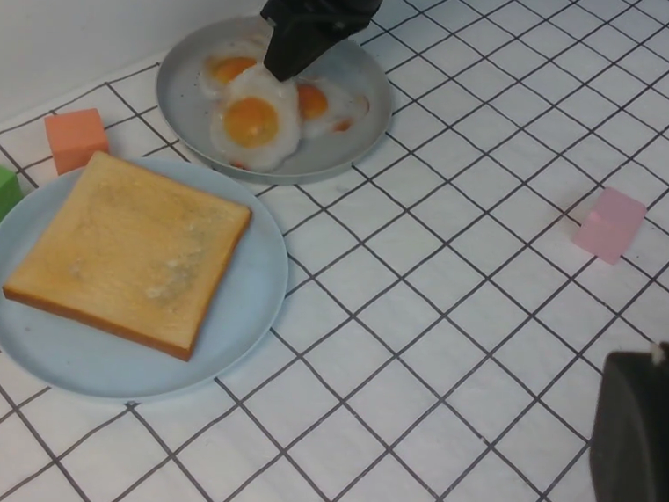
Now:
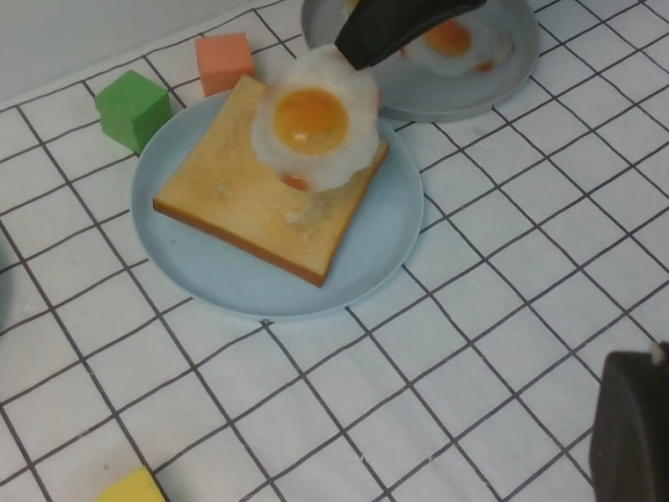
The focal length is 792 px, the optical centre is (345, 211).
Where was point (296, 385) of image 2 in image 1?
[166, 467]
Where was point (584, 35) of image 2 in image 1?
[434, 92]
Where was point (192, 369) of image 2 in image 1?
[53, 462]
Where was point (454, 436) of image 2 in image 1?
[330, 499]
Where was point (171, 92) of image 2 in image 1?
[22, 173]
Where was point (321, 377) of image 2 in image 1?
[191, 455]
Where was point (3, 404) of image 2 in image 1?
out of view
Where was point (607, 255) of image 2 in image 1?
[469, 300]
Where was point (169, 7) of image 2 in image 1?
[17, 87]
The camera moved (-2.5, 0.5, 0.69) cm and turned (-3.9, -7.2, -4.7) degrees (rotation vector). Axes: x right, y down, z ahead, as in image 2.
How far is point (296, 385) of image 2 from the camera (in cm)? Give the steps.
Match in image 1: (166, 467)
Lens distortion: small
Corrected for the turn = (166, 467) rotated by (3.9, 7.2, 4.7) degrees = (253, 393)
Shift in x = 253 - 296 = -43 px
Pixels from centre = 253 - 345 = -92 px
Depth = (focal length * move right - pixels from centre * move ahead) / shift = (792 * (-2.5) - (-92) * 0.69) / (-43) = (-1980 - (-63.48)) / (-43) = -1916.52 / (-43) = 44.6 cm
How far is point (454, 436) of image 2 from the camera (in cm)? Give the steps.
Match in image 1: (330, 499)
Lens distortion: small
Corrected for the turn = (330, 499) rotated by (3.9, 7.2, 4.7) degrees = (408, 442)
Shift in x = 408 - 454 = -46 px
Pixels from centre = 408 - 345 = 63 px
Depth = (focal length * move right - pixels from centre * move ahead) / shift = (792 * (-2.5) - 63 * 0.69) / (-46) = (-1980 - 43.47) / (-46) = -2023.47 / (-46) = 44.0 cm
